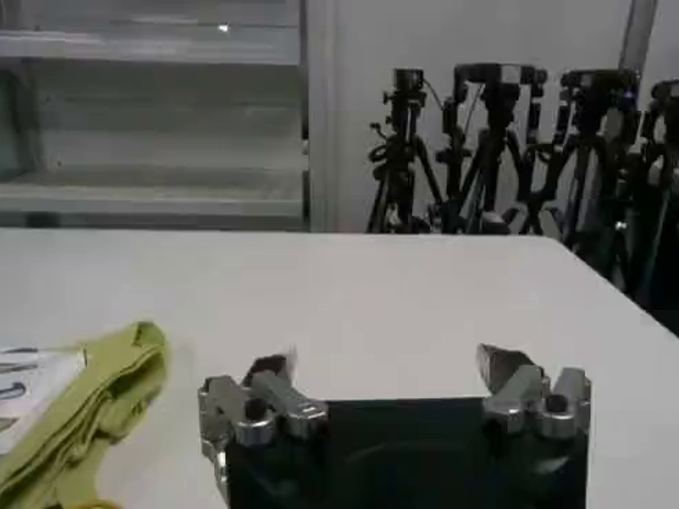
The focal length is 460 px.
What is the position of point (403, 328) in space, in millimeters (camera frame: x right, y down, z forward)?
(66, 76, 468)

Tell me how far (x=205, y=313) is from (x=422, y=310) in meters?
0.237

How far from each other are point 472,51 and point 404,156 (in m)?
0.686

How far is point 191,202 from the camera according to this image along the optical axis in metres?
1.181

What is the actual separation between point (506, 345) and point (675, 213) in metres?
1.120

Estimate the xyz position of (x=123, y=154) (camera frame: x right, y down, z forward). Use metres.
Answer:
(-0.688, -0.320, 1.534)

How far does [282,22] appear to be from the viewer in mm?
1437

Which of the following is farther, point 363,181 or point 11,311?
point 363,181

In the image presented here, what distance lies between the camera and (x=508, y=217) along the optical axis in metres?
1.373

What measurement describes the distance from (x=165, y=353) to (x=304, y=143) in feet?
2.266

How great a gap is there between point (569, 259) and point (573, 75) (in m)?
0.858

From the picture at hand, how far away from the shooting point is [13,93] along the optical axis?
4.772ft

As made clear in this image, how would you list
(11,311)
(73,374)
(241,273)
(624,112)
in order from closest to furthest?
(73,374) < (11,311) < (241,273) < (624,112)

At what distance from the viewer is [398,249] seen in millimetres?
691

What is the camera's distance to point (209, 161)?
153.1cm

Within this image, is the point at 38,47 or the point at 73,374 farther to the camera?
the point at 38,47

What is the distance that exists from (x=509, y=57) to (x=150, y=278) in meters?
1.469

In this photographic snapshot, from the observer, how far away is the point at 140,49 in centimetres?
110.0

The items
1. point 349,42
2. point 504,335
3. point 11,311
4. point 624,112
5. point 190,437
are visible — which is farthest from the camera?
point 349,42

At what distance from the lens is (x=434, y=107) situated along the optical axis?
159.5cm

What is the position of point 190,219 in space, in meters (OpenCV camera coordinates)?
(-0.460, -0.108, 1.468)

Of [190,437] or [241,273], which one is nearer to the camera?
[190,437]

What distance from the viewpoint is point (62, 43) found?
1.109 meters
